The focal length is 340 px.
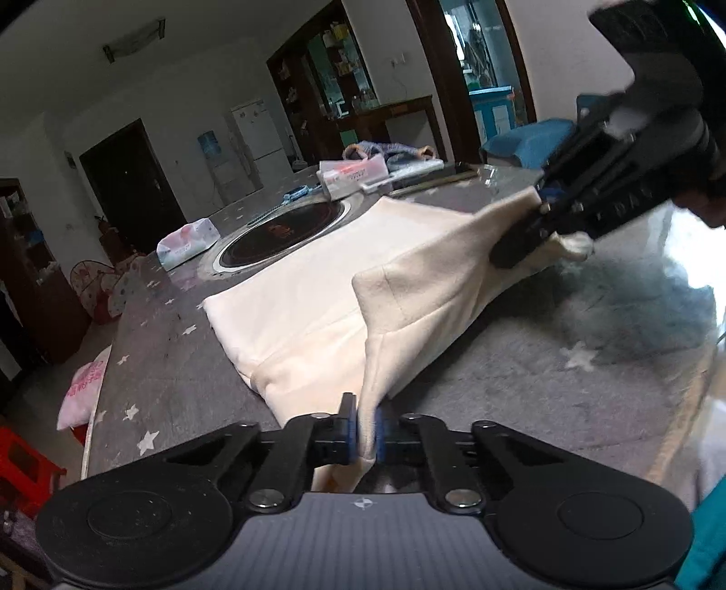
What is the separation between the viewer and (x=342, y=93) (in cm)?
322.5

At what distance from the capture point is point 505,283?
0.200 metres

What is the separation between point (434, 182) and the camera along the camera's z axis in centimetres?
49.1

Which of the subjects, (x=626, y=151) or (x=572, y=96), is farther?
(x=572, y=96)

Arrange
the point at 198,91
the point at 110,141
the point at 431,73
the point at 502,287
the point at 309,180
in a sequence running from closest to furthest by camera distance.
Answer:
the point at 502,287, the point at 309,180, the point at 431,73, the point at 110,141, the point at 198,91

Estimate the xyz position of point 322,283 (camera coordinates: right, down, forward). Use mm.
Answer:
(-41, -35, 330)

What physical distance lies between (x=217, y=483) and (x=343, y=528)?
0.093ft

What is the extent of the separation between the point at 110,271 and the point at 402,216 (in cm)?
399.8

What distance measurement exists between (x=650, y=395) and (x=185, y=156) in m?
5.152

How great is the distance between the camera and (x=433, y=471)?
70 mm

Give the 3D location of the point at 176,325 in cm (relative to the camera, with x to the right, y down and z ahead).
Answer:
(-24.4, 0.7, 38.9)

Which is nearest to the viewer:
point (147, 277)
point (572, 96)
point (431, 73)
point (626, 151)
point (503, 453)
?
point (503, 453)

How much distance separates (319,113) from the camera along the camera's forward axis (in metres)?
4.013

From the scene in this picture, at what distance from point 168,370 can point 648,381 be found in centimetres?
40.0

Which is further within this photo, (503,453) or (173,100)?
(173,100)

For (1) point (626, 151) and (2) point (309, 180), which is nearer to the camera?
(1) point (626, 151)

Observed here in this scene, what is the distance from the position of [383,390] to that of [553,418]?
9.1 centimetres

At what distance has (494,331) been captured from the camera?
0.211 metres

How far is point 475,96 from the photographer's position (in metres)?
2.560

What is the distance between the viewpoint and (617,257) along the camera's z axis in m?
0.227

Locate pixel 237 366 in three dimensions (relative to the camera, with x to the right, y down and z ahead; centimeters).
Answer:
(-10.1, 3.7, 25.3)

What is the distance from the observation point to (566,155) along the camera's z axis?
0.538 feet

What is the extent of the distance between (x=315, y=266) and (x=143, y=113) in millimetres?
5000
